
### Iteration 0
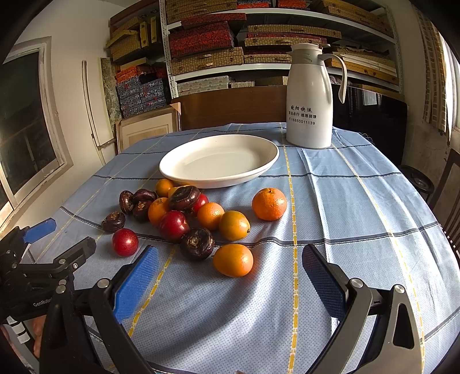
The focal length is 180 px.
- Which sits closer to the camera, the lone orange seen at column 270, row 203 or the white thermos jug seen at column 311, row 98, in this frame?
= lone orange
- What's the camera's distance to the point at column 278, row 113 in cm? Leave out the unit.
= 111.4
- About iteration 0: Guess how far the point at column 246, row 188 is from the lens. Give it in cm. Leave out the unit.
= 31.2

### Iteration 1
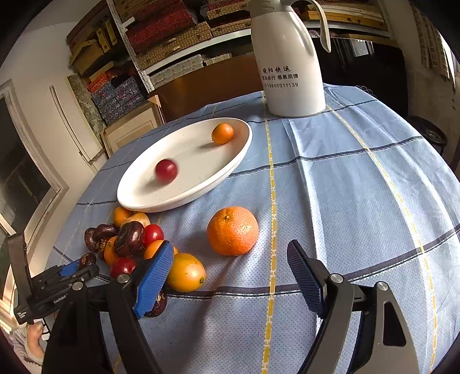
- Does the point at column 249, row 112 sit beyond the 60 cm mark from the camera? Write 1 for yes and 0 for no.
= 0
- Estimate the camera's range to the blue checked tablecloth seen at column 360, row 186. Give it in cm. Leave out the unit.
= 16.6
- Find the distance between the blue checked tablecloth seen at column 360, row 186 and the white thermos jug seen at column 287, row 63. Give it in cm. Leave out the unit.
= 25.4
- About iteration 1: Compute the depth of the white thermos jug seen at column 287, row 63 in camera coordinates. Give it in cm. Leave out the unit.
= 25.0
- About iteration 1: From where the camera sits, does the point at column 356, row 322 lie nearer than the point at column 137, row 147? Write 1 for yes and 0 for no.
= 1
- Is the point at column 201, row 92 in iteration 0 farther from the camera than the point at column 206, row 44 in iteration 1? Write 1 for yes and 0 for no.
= 1
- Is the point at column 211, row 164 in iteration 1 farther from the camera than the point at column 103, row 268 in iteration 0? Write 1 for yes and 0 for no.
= 1
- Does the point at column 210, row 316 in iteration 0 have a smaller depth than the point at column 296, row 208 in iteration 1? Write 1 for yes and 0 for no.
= 1
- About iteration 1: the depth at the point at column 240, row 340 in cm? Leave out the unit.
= 10.5
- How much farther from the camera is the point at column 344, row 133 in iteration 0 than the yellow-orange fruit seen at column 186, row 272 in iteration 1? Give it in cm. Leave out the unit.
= 36.7
